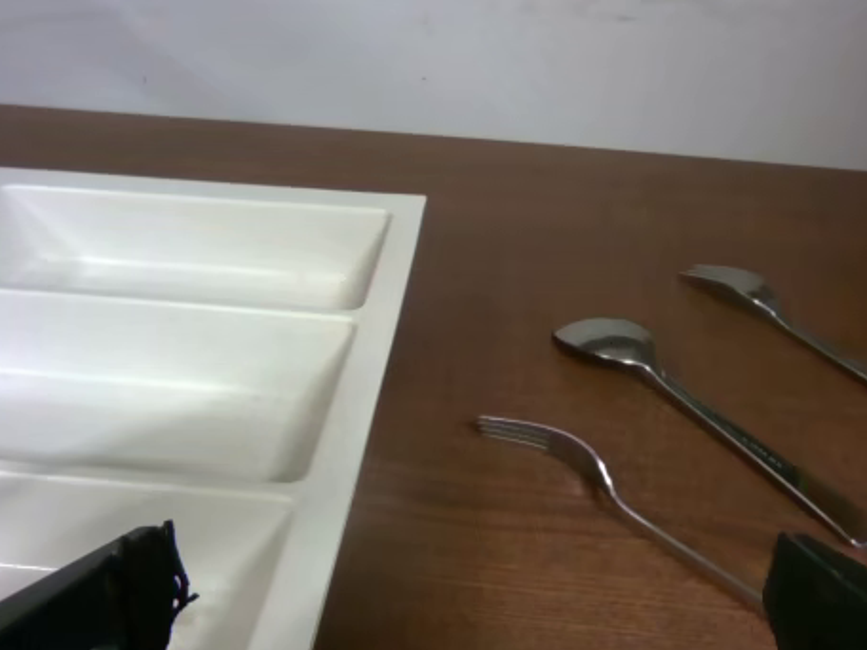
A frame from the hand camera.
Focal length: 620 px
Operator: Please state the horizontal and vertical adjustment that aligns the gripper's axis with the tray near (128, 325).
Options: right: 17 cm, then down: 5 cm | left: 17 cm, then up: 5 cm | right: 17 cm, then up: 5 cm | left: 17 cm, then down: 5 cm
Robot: left: 17 cm, then down: 5 cm
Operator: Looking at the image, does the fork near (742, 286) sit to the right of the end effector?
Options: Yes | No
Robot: Yes
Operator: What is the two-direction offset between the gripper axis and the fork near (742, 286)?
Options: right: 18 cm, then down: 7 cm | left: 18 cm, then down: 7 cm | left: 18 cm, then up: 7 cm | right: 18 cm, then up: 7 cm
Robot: right: 18 cm, then down: 7 cm
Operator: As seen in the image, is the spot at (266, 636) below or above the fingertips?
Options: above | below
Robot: below
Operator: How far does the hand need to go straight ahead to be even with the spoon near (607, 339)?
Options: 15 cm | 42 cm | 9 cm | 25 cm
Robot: 25 cm
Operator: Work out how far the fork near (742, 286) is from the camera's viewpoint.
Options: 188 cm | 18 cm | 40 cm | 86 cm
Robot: 40 cm
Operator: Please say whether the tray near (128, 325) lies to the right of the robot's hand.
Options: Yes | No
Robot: No
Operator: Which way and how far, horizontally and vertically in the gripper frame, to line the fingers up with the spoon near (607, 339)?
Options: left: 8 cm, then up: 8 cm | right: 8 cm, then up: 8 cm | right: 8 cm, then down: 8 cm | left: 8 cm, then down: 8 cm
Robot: right: 8 cm, then down: 8 cm
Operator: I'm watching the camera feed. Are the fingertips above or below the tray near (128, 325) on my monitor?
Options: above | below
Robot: below
